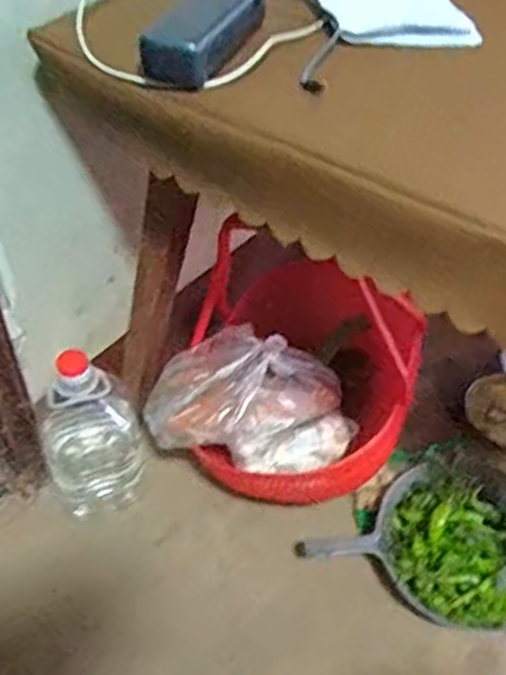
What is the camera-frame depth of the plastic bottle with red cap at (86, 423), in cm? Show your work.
Edges: (68, 348), (112, 511)
Actual size across the line of sight ≈ 21.2 cm
Size in pixels = √((112 − 68)² + (511 − 348)²) = 169 px
Focal length ≈ 750 px
Depth = focal length × actual size ÷ size in pixels = 750 × 21.2 ÷ 169 = 94.1 cm
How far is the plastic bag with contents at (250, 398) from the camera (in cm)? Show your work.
Edges: (144, 422), (357, 424)
Actual size across the line of sight ≈ 28.2 cm
Size in pixels = √((357 − 144)² + (424 − 422)²) = 213 px
Depth = focal length × actual size ÷ size in pixels = 750 × 28.2 ÷ 213 = 99.3 cm
